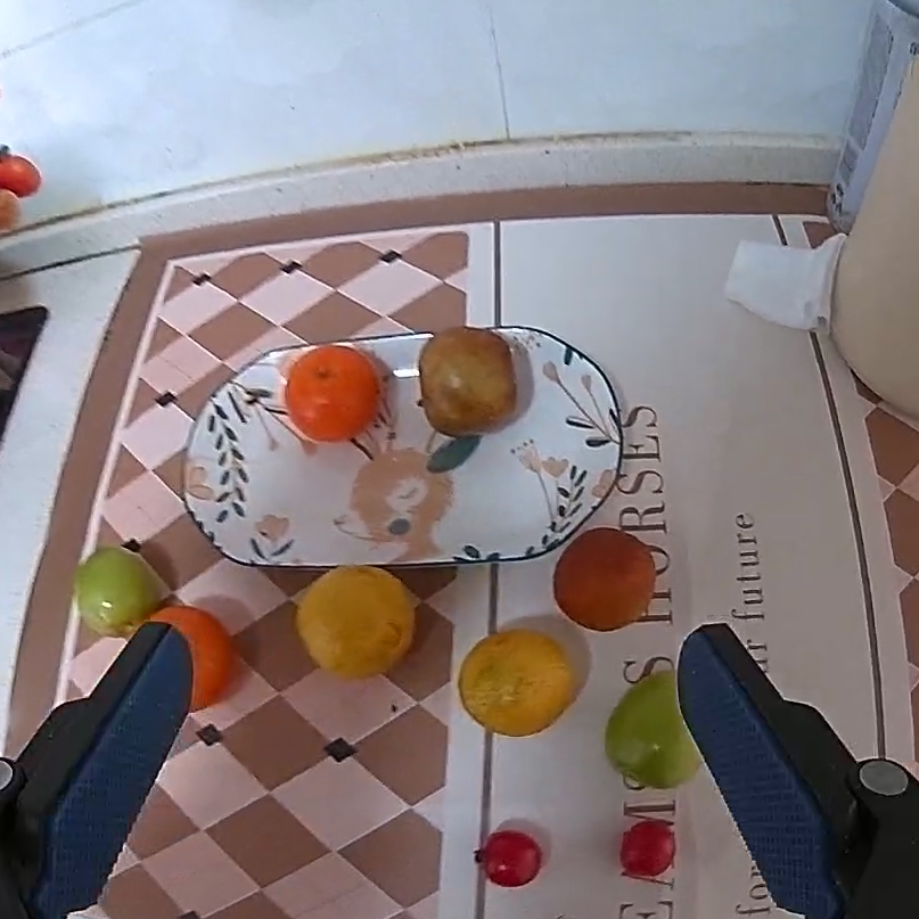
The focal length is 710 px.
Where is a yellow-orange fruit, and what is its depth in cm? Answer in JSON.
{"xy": [515, 682], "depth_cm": 32.9}
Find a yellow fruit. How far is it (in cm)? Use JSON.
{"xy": [355, 620], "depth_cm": 34.8}
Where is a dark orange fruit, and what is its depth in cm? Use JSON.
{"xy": [606, 576], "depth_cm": 34.2}
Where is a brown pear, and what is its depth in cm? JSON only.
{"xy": [464, 379], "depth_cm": 39.6}
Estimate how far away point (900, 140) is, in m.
0.300
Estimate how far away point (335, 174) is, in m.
0.543
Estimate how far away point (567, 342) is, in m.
0.473
